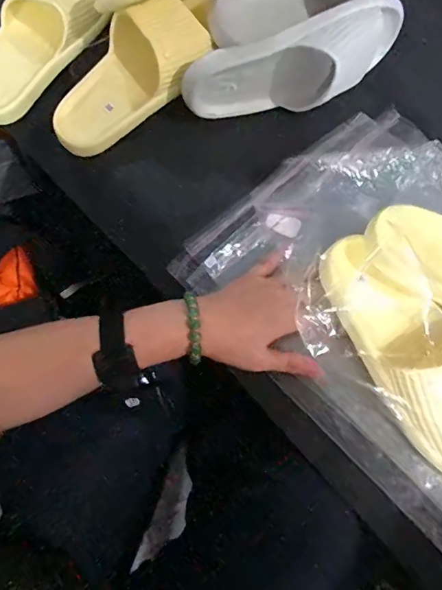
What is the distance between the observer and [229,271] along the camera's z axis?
46.5 cm

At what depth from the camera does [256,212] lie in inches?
19.07

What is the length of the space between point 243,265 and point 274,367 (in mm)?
118

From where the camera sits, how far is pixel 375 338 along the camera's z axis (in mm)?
402

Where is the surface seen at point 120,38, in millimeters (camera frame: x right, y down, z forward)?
(-117, -298, 499)

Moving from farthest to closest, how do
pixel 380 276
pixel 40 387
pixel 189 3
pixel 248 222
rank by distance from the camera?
pixel 189 3, pixel 248 222, pixel 380 276, pixel 40 387

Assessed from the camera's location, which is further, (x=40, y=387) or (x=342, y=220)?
(x=342, y=220)

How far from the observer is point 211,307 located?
0.409 metres

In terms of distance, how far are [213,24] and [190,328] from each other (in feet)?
1.162

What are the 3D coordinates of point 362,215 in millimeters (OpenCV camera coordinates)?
(155, -88, 484)

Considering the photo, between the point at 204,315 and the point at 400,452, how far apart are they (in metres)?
0.213

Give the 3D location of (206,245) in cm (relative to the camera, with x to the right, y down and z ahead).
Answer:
(-1.5, -5.4, 47.8)

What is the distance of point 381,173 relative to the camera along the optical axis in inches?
18.34

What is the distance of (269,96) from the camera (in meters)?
0.539

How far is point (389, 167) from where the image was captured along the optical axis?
46.1cm

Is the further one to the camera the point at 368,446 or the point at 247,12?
the point at 247,12

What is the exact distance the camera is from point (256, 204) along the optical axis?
488 millimetres

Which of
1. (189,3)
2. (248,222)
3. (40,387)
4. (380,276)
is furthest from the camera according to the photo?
(189,3)

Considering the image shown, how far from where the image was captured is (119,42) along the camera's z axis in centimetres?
50.1

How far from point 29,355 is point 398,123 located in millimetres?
463

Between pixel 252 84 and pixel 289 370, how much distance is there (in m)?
0.339

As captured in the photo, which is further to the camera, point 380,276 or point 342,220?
point 342,220

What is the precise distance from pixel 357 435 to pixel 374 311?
0.384 feet
